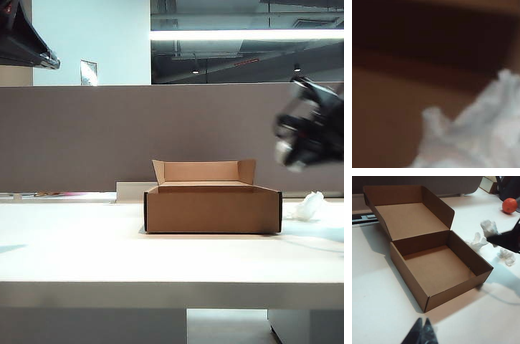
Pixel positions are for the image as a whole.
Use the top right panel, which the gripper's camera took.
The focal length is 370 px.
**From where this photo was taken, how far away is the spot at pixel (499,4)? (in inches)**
8.5 inches

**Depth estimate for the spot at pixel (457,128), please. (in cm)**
9.2 centimeters

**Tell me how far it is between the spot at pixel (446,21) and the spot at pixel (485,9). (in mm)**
30 millimeters

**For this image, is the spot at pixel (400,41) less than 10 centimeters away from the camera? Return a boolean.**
false

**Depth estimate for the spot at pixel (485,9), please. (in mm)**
217 millimeters

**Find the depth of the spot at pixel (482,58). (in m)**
0.250 meters

